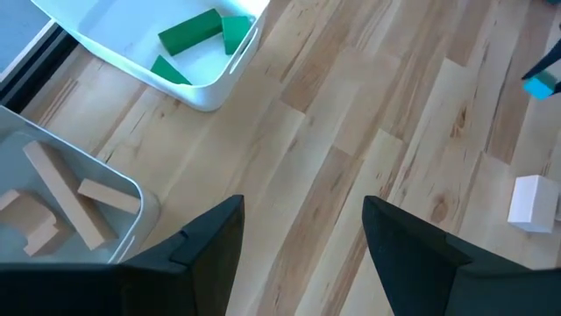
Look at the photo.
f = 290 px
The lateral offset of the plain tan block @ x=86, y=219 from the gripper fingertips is 0.192 m to the left.
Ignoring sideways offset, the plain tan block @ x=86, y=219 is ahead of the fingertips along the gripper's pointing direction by 0.129 m.
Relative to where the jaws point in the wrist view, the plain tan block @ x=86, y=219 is 0.084 m down.
